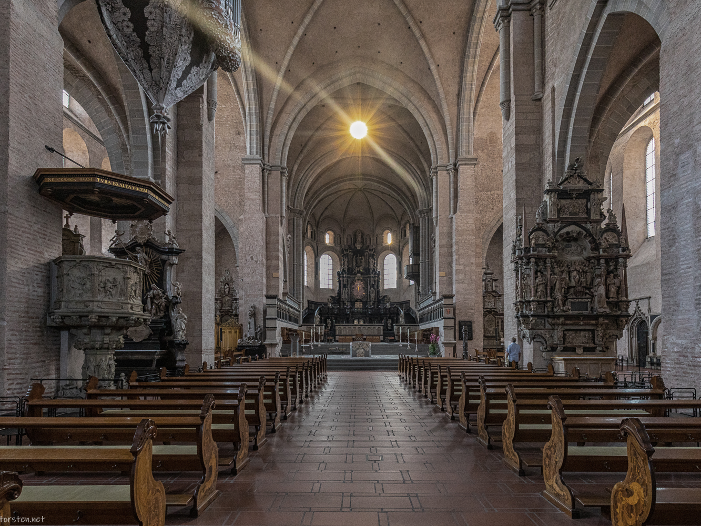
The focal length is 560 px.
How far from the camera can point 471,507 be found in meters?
4.07

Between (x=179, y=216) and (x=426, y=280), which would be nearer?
(x=179, y=216)

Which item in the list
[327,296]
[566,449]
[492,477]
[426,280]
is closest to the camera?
[566,449]

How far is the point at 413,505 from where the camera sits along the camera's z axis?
4.14 m

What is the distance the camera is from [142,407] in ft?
18.5

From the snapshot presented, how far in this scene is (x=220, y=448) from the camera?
6.34 meters

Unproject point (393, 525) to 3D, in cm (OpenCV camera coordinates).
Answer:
(28, 174, 371)

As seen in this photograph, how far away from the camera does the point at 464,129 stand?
25.3m

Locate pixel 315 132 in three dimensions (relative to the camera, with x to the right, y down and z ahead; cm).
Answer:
(-207, -779, 3330)

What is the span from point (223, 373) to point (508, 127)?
10.5 m

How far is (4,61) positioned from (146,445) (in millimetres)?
7599

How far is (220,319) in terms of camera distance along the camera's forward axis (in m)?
26.3

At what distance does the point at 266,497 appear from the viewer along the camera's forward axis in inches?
171

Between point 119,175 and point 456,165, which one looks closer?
point 119,175

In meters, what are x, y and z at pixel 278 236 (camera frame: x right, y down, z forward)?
(-3.54, -1.31, 27.47)

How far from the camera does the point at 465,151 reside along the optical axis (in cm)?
2530

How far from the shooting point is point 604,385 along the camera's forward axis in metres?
7.23

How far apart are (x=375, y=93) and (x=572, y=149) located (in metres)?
17.8

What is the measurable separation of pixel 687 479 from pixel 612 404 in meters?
1.06

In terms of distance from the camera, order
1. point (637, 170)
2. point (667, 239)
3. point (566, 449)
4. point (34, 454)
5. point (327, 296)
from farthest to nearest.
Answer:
point (327, 296), point (637, 170), point (667, 239), point (566, 449), point (34, 454)

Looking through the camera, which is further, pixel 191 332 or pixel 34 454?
pixel 191 332

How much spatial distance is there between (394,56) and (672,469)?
82.8ft

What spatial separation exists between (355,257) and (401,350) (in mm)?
20237
